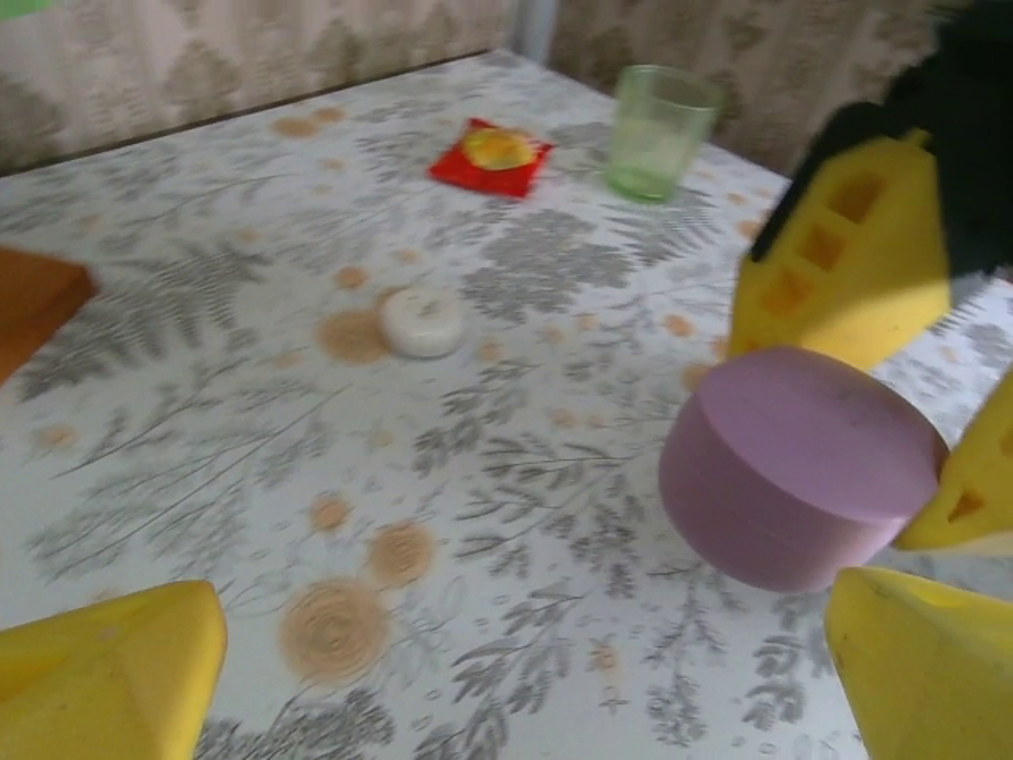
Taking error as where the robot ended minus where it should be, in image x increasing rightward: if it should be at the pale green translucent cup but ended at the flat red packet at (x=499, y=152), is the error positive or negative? negative
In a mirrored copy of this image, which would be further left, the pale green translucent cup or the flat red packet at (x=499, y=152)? the pale green translucent cup
